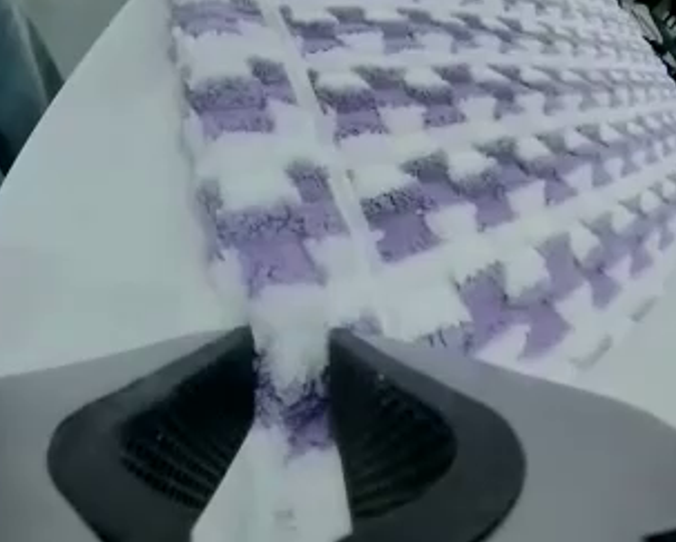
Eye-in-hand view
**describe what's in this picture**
a dark two-fingered gripper is at the edge of a fluffy purple and white patterned cloth lying on a white surface.

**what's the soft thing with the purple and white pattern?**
a fuzzy cloth, maybe a towel

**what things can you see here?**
a patterned cloth, a white surface, gripper fingers

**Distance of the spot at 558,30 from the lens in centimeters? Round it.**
The camera is 26 cm from the spot at 558,30.

